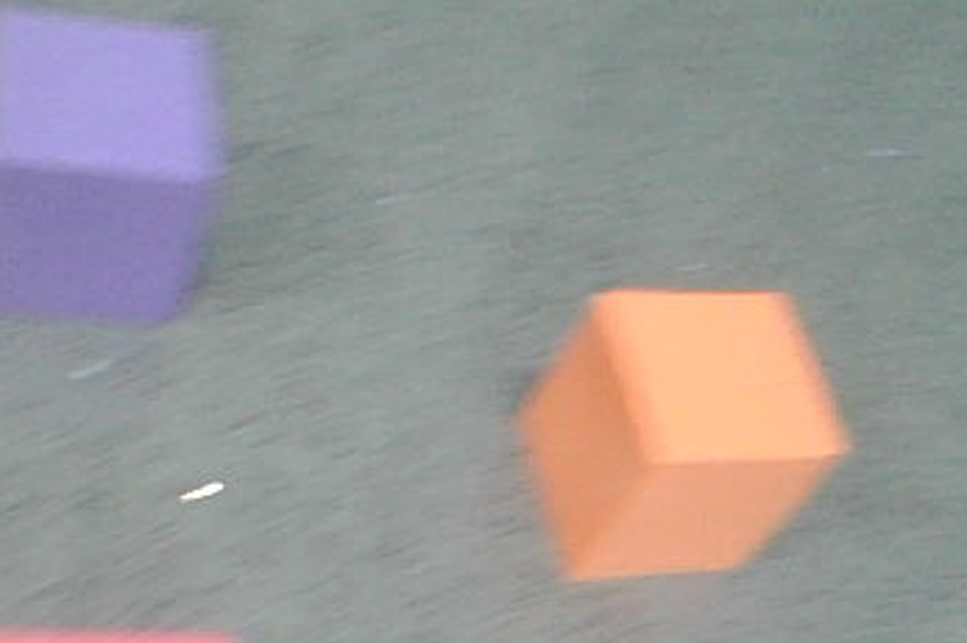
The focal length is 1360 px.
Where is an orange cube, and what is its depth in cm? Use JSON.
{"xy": [678, 427], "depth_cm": 36.5}
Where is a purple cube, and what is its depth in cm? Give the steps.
Position in the image: (96, 160)
Edges: (88, 315), (106, 20)
Size in pixels = √((106 − 88)² + (315 − 20)²) = 296 px
Physical size ≈ 8.4 cm
Depth = focal length × physical size ÷ size in pixels = 1360 × 8.4 ÷ 296 = 38.6 cm
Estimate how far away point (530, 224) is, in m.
0.490
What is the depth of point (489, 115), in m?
0.517
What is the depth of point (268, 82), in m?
0.495
